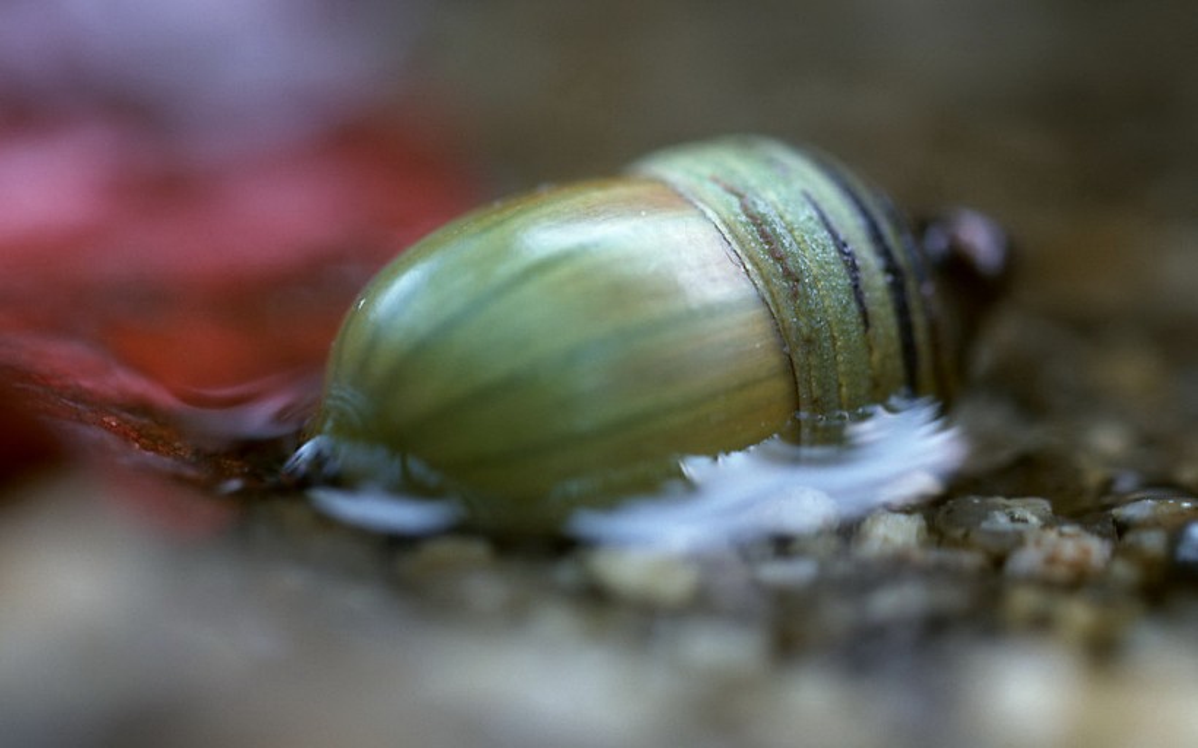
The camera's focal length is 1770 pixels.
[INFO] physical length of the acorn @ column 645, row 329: 2.3 cm
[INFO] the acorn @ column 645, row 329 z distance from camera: 5.7 cm
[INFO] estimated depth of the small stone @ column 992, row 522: 6.0 cm
